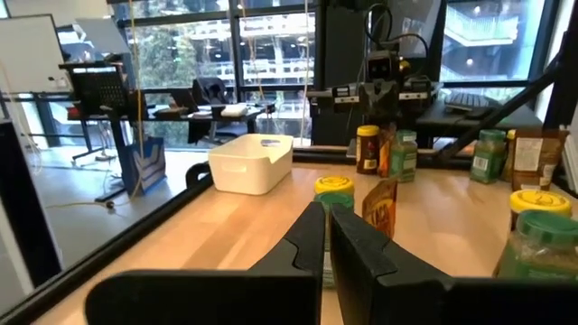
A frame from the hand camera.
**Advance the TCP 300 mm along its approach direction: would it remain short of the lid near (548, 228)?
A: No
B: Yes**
A: No

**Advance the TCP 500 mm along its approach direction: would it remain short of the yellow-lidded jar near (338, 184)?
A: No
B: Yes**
A: No

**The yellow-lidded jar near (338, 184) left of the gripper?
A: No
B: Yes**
A: No

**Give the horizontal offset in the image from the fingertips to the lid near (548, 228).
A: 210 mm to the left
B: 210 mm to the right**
B: 210 mm to the right

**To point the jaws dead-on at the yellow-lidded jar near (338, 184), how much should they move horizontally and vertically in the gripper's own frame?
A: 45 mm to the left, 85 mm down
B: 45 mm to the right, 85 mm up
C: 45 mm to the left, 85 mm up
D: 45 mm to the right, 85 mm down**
D: 45 mm to the right, 85 mm down

